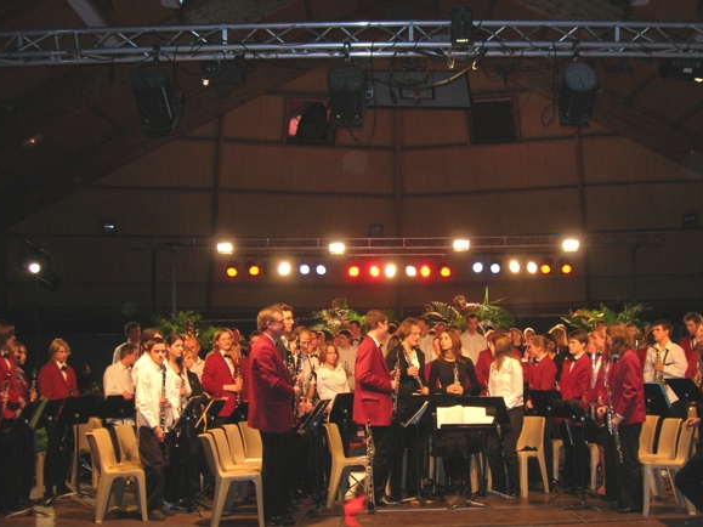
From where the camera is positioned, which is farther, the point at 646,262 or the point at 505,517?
the point at 646,262

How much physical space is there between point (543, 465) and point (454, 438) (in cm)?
107

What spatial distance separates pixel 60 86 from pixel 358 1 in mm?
6312

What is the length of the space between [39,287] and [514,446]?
11.9 m

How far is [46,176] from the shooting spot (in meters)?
17.0

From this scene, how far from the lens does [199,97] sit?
16512 mm

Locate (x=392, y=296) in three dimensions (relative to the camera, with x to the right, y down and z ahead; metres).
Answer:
(0.93, 0.75, 20.82)

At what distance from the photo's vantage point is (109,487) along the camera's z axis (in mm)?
9157

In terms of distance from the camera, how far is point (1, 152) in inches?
525

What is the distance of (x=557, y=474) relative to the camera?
11.4 metres

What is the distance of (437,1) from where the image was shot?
17.1 metres

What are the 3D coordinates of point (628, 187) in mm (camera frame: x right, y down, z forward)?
(5842, -1601, 19490)

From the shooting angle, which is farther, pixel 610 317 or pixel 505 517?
pixel 610 317

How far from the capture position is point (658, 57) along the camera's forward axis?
10435 mm

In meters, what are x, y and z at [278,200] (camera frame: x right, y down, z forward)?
(-1.58, -1.36, 20.17)

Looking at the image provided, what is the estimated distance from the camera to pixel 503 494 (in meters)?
10.6

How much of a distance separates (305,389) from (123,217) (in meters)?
9.95

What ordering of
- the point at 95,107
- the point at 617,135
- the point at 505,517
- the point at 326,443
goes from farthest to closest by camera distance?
the point at 617,135 > the point at 95,107 > the point at 326,443 > the point at 505,517

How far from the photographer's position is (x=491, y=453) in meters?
10.7

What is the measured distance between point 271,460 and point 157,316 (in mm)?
10301

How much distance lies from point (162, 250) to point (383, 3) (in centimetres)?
667

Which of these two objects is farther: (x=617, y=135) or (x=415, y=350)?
(x=617, y=135)

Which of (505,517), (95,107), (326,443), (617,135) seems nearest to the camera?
(505,517)
